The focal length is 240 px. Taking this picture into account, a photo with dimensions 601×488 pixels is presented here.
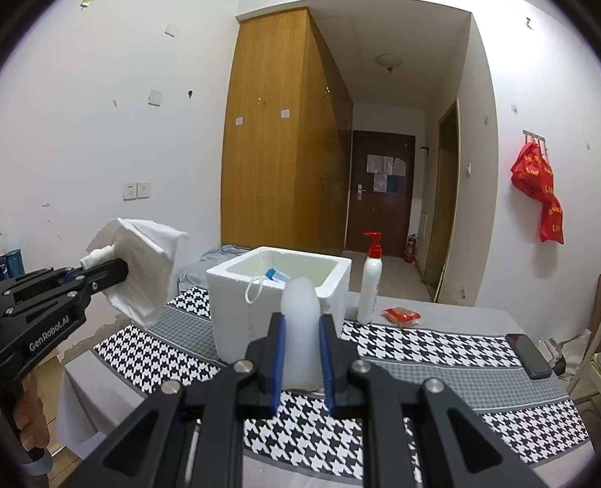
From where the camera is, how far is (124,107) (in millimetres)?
809

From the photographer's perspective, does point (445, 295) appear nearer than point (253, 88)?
No

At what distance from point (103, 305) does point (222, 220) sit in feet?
3.56

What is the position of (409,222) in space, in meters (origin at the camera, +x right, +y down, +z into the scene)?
(1.746, -0.370, 3.625)

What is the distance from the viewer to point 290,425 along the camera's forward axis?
0.789ft

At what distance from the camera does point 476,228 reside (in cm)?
133.3

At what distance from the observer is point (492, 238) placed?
3.539 ft

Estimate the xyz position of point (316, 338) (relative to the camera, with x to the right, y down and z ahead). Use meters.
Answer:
(0.007, 0.044, 0.108)

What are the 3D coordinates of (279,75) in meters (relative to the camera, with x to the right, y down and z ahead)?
(-0.149, -1.188, 1.394)

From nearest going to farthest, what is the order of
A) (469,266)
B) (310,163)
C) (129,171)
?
(129,171) < (469,266) < (310,163)

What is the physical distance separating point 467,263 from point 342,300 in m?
1.55

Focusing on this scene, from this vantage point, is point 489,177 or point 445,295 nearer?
point 489,177

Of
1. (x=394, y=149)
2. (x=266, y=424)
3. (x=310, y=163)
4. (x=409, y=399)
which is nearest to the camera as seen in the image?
(x=409, y=399)

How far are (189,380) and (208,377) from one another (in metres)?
0.03

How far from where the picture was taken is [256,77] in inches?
56.88

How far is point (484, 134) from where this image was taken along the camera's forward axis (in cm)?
114.0

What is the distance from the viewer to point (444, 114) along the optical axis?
2.09 metres

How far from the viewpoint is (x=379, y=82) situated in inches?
100.87

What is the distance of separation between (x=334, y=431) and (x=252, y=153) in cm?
164.0

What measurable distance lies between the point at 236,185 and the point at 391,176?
2779mm

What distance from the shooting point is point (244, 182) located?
164.1 centimetres

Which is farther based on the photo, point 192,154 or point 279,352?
point 192,154

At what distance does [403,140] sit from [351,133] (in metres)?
0.87
